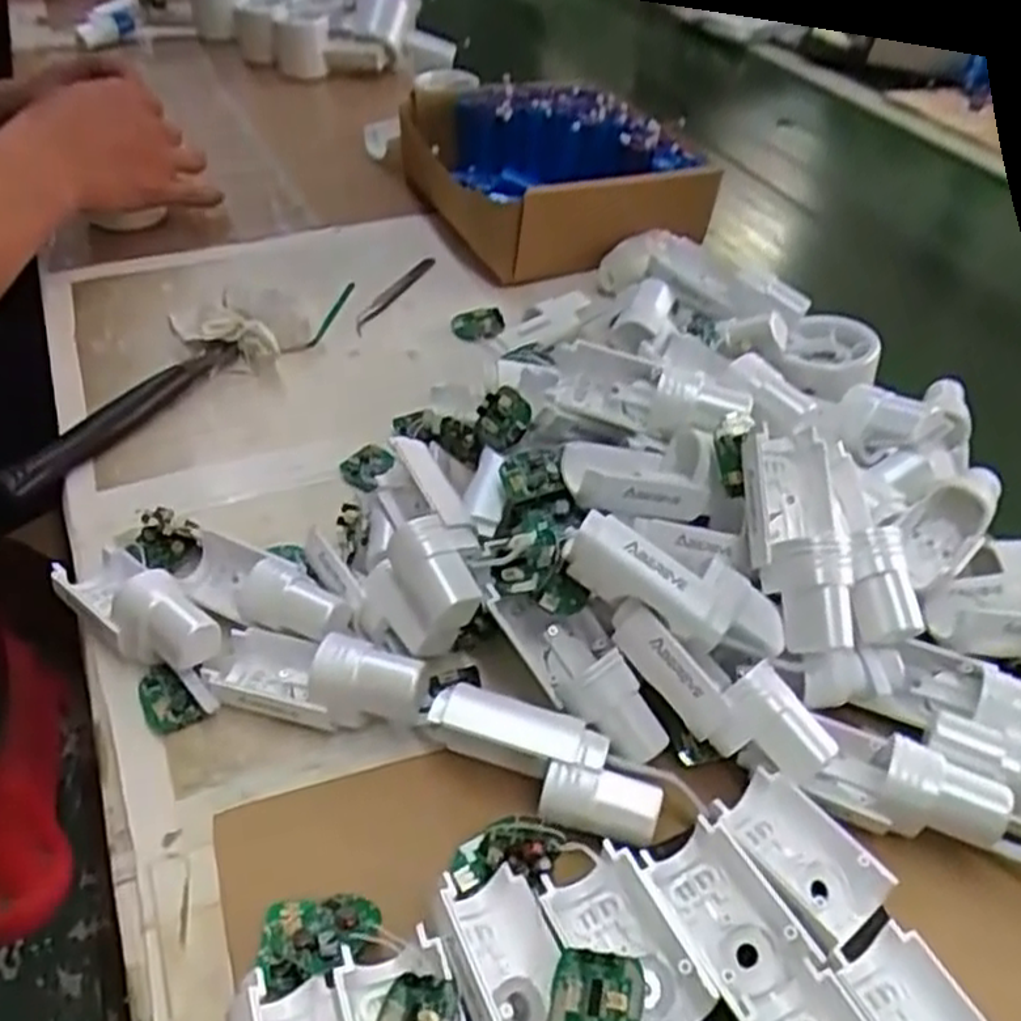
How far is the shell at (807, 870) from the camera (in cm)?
32.2
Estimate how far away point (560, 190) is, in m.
0.70
